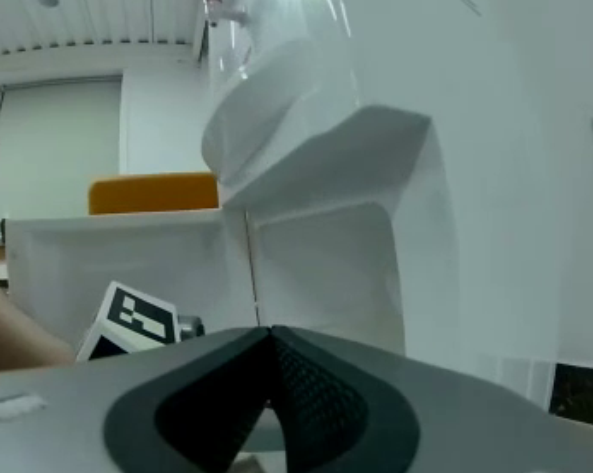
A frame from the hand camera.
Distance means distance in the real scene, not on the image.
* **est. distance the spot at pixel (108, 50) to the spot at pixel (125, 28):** 0.44 metres
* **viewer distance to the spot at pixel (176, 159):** 2.68 metres
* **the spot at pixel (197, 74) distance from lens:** 2.79 metres
